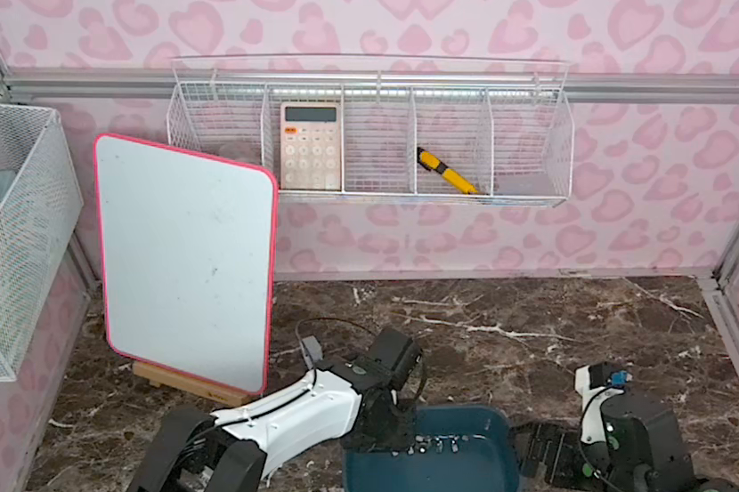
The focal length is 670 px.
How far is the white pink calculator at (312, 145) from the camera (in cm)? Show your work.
Edge pixels: (312, 100), (312, 190)
Physical size ≈ 12.8 cm
Apparent size = 190 − 100 = 90 px
Distance from the camera = focal length × physical size / apparent size = 670 × 12.8 / 90 = 95.3 cm
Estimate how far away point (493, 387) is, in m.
1.075
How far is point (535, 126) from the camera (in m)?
1.035
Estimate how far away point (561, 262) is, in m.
1.261
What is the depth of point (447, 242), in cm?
122.0
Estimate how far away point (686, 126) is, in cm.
104.7
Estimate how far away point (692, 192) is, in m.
1.139
